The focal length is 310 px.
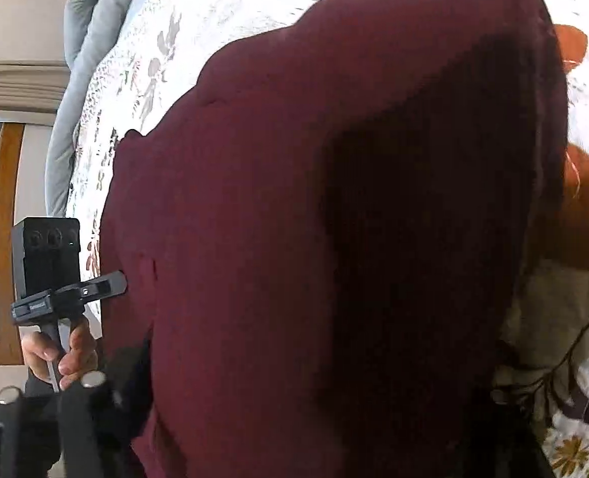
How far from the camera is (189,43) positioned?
29.6 cm

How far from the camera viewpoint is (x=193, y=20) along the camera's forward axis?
0.958 feet

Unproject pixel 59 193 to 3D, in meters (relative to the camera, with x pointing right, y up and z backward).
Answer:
(-0.902, 0.185, -0.954)

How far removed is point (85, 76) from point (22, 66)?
0.945 m

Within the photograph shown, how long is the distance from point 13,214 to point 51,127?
542 mm

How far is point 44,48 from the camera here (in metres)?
1.180

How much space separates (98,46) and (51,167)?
495 millimetres

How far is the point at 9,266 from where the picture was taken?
1.163 metres

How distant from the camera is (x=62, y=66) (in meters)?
1.204

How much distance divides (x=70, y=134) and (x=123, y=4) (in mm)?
504

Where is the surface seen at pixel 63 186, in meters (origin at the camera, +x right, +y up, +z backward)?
(-0.878, 0.211, -0.949)

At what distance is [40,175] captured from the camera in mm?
1284

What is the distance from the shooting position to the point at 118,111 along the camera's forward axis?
55.2 centimetres

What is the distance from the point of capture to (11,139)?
112.5cm

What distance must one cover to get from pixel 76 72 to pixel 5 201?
3.110 feet

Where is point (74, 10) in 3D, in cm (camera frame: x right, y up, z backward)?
(-82.1, 92.3, -74.4)

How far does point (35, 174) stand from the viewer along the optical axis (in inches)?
49.53
